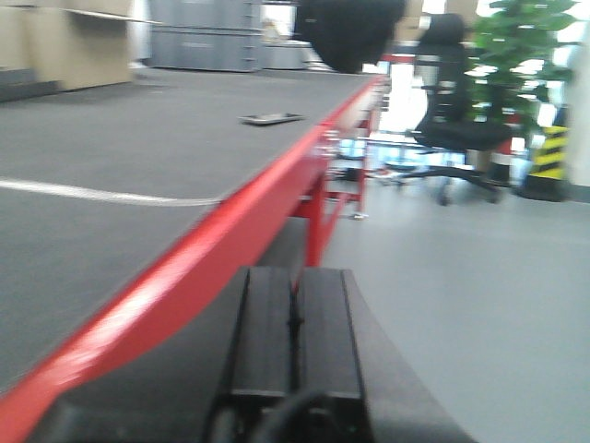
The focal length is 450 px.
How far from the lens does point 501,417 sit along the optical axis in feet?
4.60

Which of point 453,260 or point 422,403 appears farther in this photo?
point 453,260

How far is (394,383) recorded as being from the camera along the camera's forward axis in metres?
0.08

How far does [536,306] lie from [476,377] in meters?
0.63

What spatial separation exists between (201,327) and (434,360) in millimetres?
1747

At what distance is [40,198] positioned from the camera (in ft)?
1.83

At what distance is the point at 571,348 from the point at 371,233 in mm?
1206

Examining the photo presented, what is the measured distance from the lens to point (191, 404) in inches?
2.52

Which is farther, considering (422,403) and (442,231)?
(442,231)

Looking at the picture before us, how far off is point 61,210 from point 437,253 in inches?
88.81

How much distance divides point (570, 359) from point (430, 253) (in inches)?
35.25

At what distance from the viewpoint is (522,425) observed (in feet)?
4.50

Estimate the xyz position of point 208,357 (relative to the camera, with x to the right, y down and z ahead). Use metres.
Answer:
(-0.013, 0.028, 0.079)

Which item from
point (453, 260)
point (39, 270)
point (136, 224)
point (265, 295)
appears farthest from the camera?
point (453, 260)

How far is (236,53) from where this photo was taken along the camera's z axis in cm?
277.7

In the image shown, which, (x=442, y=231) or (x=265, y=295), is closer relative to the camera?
(x=265, y=295)

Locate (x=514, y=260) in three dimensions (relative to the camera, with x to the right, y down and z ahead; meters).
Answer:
(1.219, 0.327, 2.418)

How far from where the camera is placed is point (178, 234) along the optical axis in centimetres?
46.0

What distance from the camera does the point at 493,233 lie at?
107.69 inches

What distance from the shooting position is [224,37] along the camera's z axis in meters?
2.65

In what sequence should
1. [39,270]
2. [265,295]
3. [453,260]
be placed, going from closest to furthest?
[265,295] → [39,270] → [453,260]

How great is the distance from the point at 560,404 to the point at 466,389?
11.35 inches

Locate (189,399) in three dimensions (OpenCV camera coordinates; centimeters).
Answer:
(-1.4, 2.9, 6.5)
